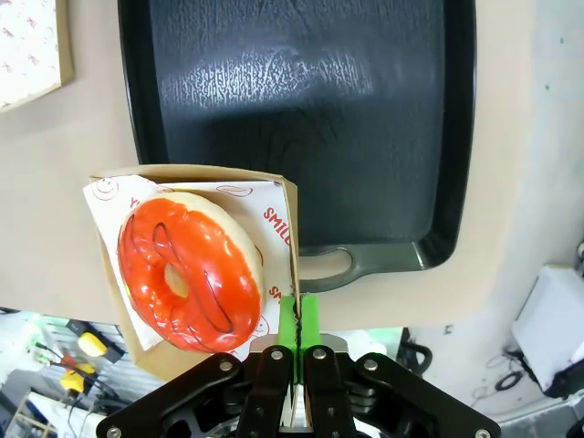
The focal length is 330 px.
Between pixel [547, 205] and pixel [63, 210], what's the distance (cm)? 172 cm.
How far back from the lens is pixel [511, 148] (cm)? 28 cm.
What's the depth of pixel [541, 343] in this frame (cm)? 128 cm.
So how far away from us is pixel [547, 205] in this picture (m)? 1.22 m.
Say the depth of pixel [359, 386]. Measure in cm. 9 cm.
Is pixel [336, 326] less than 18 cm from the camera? No.
